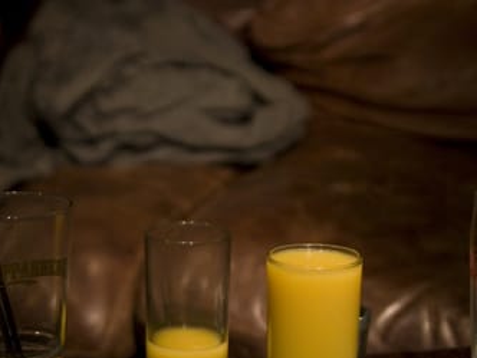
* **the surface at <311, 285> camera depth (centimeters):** 108.8
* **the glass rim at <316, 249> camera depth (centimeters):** 114.4
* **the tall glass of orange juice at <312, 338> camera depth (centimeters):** 109.8
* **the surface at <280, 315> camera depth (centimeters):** 110.7
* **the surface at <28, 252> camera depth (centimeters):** 107.3
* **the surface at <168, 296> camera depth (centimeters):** 120.0
